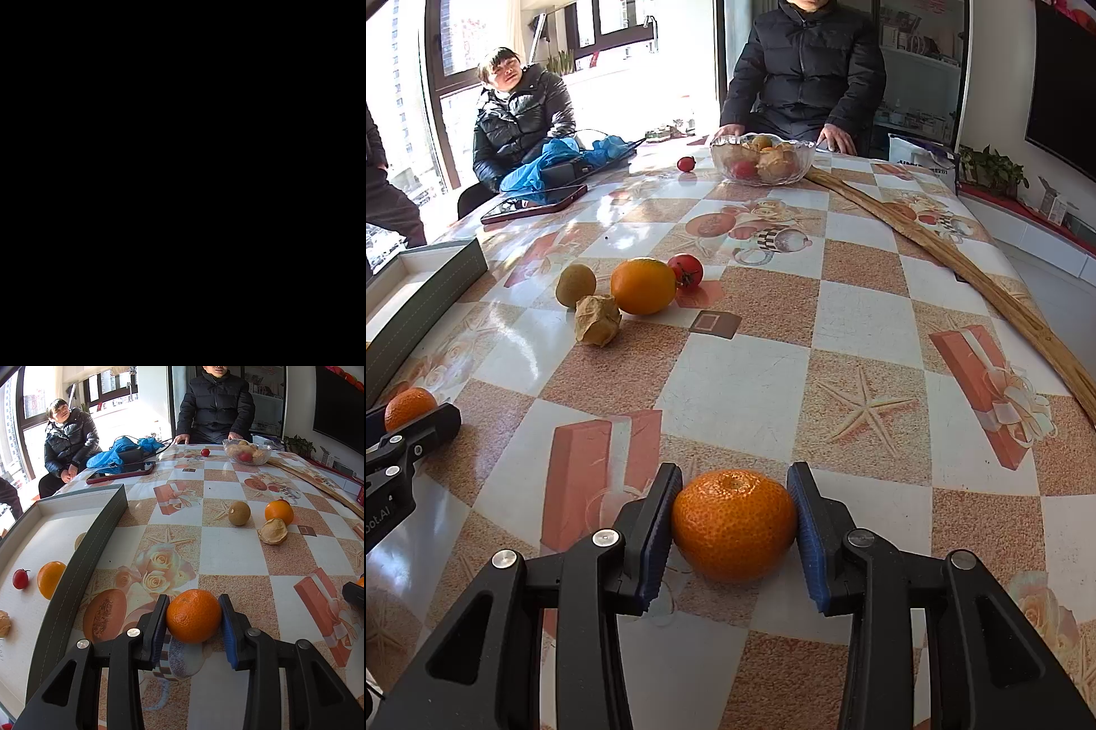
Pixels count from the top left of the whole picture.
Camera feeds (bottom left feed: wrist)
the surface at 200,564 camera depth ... 6.0 in
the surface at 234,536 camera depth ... 6.9 in
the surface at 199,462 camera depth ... 14.4 in
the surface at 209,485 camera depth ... 10.6 in
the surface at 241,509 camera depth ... 6.9 in
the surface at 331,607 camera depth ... 4.1 in
